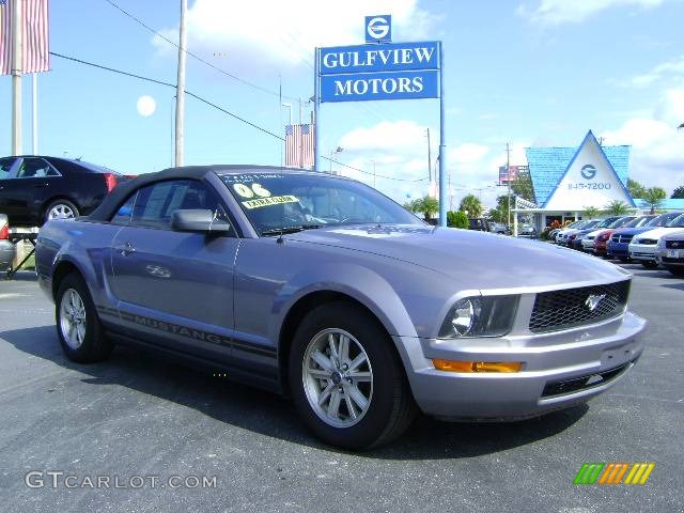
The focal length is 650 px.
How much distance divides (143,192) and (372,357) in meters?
2.77

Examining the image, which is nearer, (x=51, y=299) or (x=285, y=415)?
(x=285, y=415)

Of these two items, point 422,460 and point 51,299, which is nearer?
point 422,460

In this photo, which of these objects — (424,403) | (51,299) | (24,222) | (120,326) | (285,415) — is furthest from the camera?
(24,222)

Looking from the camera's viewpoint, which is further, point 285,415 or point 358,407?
point 285,415

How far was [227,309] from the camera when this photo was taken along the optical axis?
13.0 feet

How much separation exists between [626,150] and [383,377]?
230 ft

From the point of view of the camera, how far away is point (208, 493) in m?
2.98

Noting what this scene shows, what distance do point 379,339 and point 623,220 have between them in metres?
26.1

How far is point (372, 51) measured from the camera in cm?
2088

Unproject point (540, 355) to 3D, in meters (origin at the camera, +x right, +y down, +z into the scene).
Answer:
(0.94, 0.47, 3.08)

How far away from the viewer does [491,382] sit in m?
3.04

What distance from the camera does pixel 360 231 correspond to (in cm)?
404

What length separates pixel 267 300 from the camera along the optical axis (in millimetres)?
3719

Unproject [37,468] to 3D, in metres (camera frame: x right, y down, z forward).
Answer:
(-1.54, 1.07, 3.28)

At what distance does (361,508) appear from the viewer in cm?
280

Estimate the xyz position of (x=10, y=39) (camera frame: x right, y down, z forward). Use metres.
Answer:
(-8.43, -5.52, 16.45)

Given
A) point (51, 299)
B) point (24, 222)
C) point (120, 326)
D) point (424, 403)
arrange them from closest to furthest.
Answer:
point (424, 403)
point (120, 326)
point (51, 299)
point (24, 222)

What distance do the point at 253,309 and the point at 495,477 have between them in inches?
63.7

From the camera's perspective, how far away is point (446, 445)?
3529mm

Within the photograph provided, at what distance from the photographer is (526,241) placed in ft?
13.5

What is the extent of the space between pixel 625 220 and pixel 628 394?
24.2 meters

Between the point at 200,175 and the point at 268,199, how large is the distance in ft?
1.93
